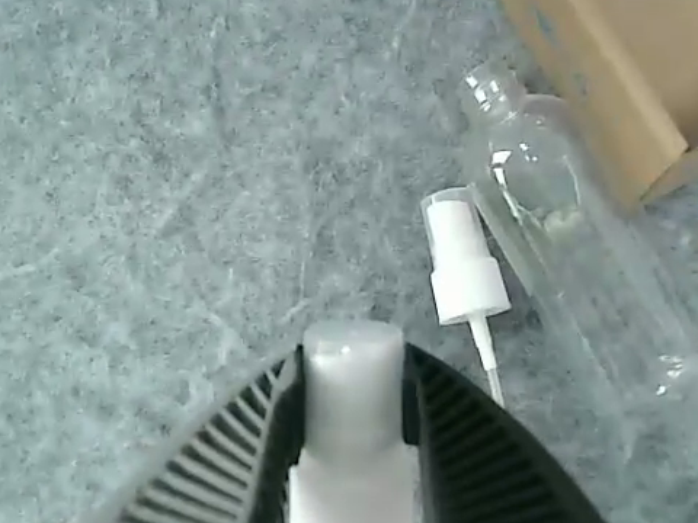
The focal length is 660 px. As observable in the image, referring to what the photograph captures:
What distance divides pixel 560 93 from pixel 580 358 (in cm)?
9.6

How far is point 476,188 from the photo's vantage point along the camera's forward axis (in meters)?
0.238

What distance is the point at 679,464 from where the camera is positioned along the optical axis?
0.199 metres

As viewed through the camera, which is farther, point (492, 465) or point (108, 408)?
point (108, 408)

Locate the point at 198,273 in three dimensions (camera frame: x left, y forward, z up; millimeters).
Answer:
(58, 256, -5)

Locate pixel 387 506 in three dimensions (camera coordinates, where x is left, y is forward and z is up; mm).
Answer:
(-8, 138, -53)

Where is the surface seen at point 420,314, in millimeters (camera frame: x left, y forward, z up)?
(-26, 235, -19)

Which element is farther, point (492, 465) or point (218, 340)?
point (218, 340)

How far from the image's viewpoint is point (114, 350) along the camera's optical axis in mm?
258

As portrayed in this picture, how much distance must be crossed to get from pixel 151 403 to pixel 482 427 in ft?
0.571

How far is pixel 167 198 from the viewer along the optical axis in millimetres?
265

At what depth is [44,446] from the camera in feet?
0.844

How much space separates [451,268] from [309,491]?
0.310 ft

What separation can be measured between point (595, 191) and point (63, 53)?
224mm

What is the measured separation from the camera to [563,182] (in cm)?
23.0

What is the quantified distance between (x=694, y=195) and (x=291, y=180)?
145 mm

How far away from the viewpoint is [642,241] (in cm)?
22.2

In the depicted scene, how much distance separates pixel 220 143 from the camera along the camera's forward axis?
264 millimetres

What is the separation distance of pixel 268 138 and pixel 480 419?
0.175m

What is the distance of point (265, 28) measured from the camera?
270mm
